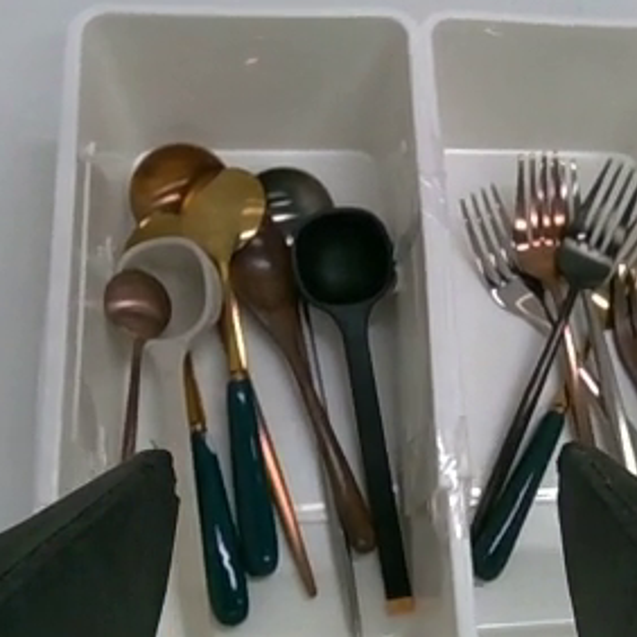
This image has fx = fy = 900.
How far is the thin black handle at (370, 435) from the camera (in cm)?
38.3
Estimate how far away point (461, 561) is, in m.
0.302
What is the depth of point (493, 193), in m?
0.450
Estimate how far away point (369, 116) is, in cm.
42.0
